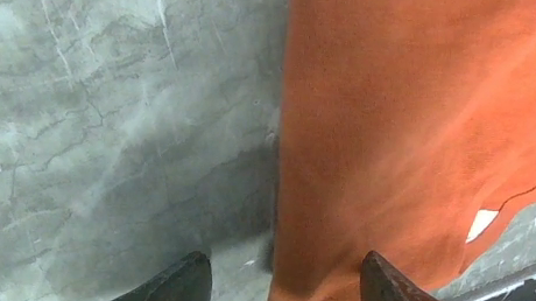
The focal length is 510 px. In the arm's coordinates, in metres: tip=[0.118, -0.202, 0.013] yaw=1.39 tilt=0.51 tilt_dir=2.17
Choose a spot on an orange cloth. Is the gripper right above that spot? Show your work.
Orange cloth: pixel (496, 30)
Going straight down, the gripper lands at: (279, 253)
Offset right in the picture ≈ 0.060 m
Offset up in the picture ≈ 0.062 m
Picture right, in the arm's axes = (cos(yaw), sin(yaw)) = (cos(1.39), sin(1.39)) = (0.180, 0.984)
Picture up, in the arm's axes = (-sin(yaw), cos(yaw)) = (-0.984, 0.180)
Move = offset right * picture right + offset up * picture up = 0.060 * (0.180, 0.984) + 0.062 * (-0.984, 0.180) = (-0.050, 0.070) m
New position = tip + move = (0.118, -0.202) + (-0.050, 0.070) = (0.068, -0.132) m
Distance to move = sqrt((-0.050)^2 + 0.070^2) = 0.086 m
Lined up (within 0.02 m)? 0.086 >= 0.02, so no
